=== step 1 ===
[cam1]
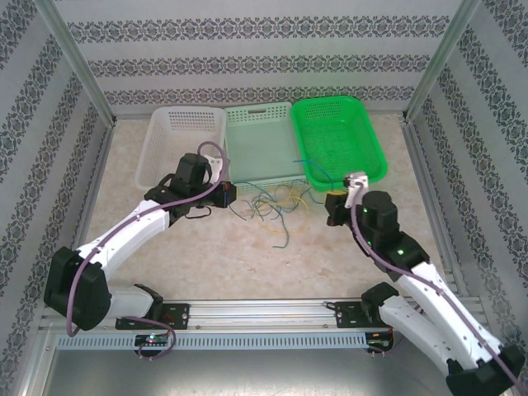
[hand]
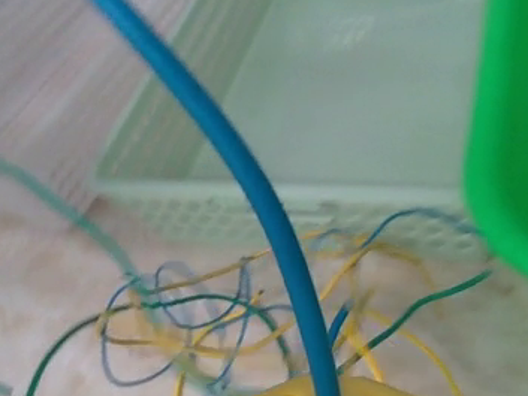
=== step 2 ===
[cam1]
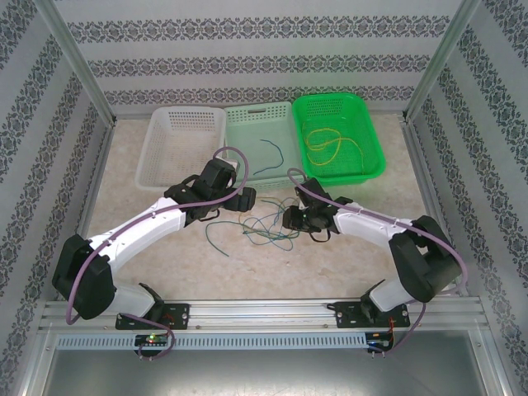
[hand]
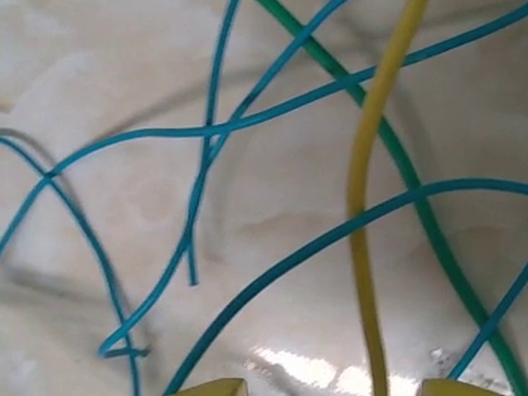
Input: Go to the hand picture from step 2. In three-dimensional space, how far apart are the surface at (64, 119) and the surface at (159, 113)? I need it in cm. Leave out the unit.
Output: 3.1
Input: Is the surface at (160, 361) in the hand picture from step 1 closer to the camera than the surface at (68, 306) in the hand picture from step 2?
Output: no
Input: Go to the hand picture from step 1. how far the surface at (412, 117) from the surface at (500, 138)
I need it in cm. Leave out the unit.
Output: 15.5
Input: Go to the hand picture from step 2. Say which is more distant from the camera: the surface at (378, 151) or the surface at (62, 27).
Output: surface at (62, 27)
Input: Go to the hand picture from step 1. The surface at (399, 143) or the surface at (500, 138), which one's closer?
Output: surface at (500, 138)
